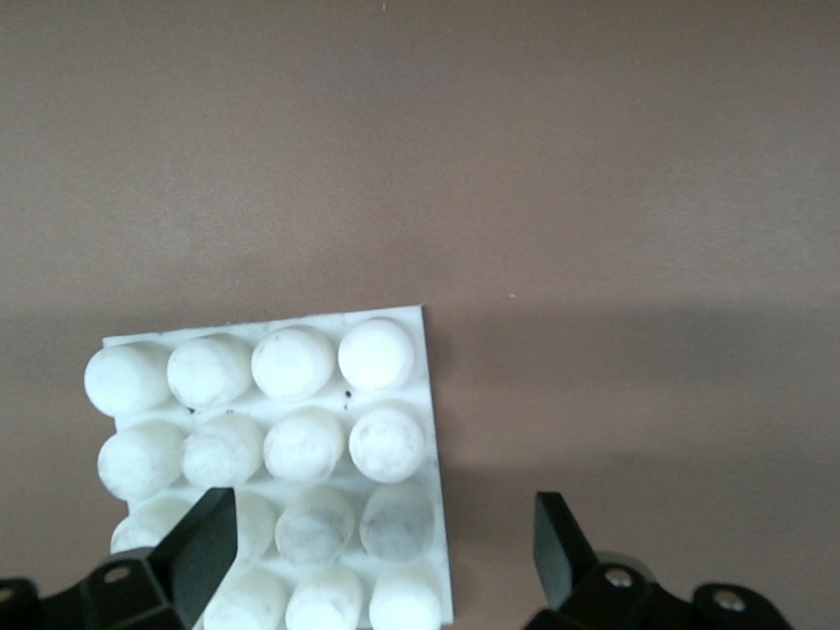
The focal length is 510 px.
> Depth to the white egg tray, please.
Its depth is about 7.0 in.
